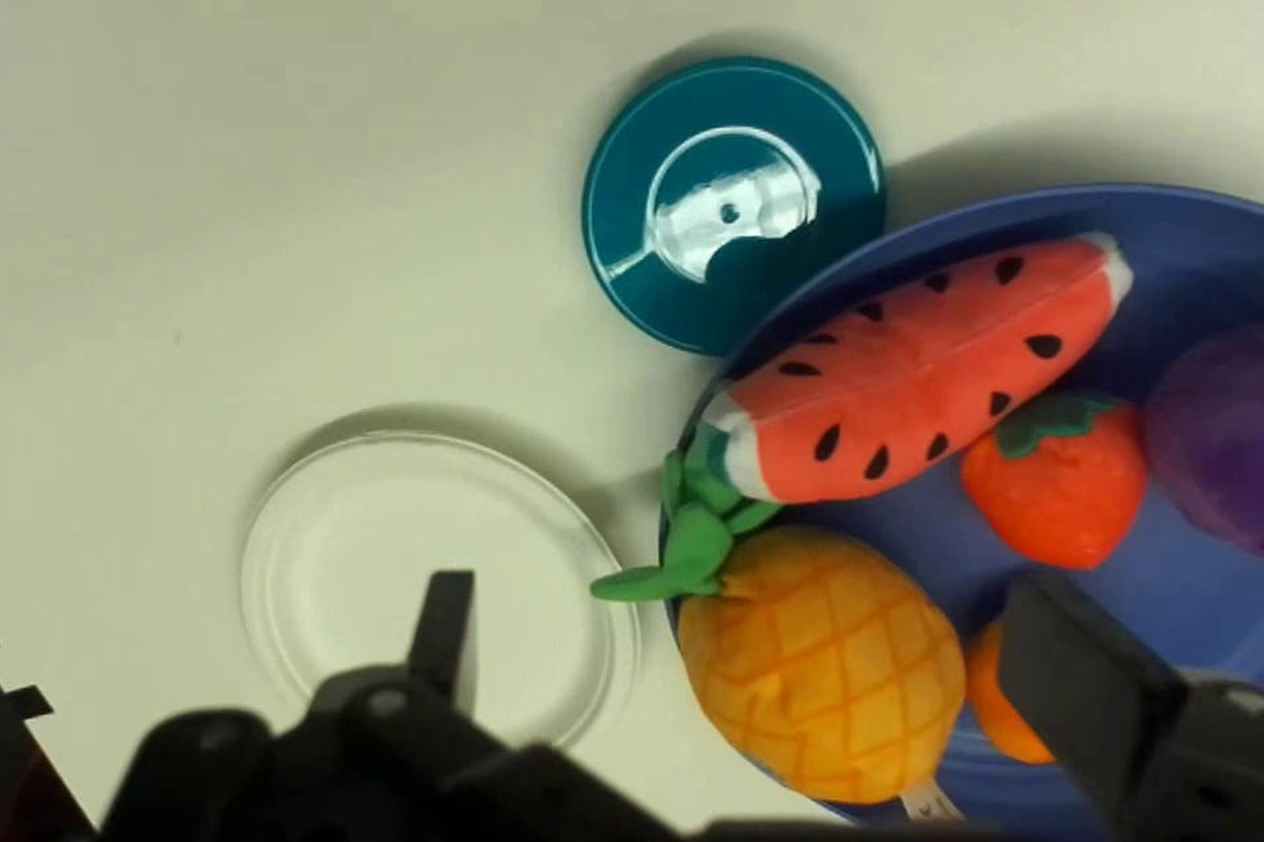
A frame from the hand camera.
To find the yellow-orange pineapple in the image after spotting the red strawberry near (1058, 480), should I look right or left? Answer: left
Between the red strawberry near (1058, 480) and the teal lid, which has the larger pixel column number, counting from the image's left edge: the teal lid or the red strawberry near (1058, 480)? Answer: the red strawberry
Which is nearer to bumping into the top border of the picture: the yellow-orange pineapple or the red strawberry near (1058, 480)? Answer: the red strawberry
